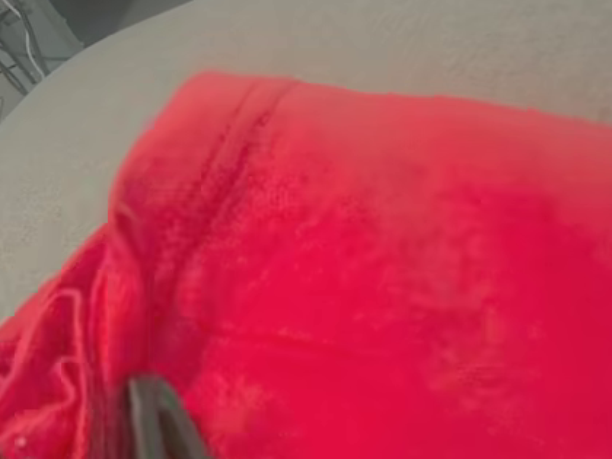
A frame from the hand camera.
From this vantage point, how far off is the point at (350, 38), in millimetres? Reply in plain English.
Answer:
The point at (350, 38) has a depth from the camera of 323 millimetres.
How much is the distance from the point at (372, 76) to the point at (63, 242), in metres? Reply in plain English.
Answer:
The point at (372, 76) and the point at (63, 242) are 0.142 metres apart.
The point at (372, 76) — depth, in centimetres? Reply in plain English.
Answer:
Looking through the camera, the point at (372, 76) is about 29.3 centimetres away.
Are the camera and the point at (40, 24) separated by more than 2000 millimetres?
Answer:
nope
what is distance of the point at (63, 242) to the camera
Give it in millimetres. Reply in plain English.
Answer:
Looking through the camera, the point at (63, 242) is about 316 millimetres away.
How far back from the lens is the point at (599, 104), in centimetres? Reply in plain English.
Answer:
In this image, the depth of the point at (599, 104) is roughly 22.6 centimetres.
